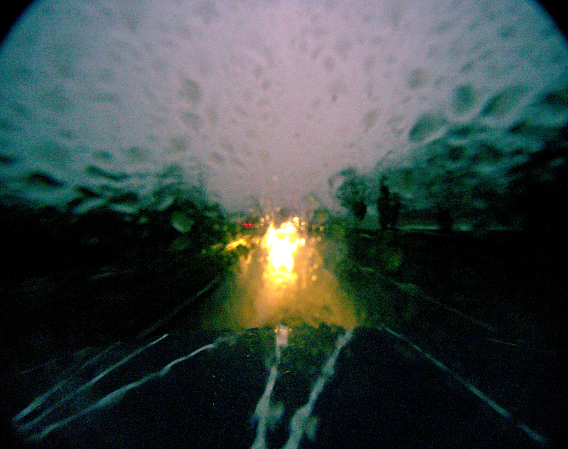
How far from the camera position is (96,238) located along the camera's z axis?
1693 centimetres

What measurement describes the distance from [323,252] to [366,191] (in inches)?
1393

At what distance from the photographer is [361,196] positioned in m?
43.2

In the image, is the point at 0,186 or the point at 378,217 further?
the point at 378,217

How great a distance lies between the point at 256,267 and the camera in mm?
8222

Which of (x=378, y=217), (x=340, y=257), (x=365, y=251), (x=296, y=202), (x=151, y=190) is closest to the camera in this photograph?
(x=340, y=257)

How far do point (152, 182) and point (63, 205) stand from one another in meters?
10.3

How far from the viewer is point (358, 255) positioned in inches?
376

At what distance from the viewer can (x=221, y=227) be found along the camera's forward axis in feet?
94.1

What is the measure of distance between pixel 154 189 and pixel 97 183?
775 cm

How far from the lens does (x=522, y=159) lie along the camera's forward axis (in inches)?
701

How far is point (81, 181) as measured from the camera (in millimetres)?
22257

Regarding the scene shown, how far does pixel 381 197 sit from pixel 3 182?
46631 mm

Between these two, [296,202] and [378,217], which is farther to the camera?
[296,202]

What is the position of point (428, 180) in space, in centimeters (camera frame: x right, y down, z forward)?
(844, -271, 1174)

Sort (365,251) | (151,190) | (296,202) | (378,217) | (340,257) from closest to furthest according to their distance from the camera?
(340,257)
(365,251)
(151,190)
(378,217)
(296,202)

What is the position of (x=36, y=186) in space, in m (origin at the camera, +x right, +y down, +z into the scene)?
(-22.80, -3.63, 18.26)

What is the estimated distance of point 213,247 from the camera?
22026 mm

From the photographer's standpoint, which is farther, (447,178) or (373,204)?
(373,204)

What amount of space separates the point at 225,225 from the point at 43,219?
21.6 m

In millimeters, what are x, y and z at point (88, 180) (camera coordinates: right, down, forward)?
(-21881, -5103, 22177)

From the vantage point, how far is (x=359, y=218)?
40.6 m

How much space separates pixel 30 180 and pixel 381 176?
46.0 m
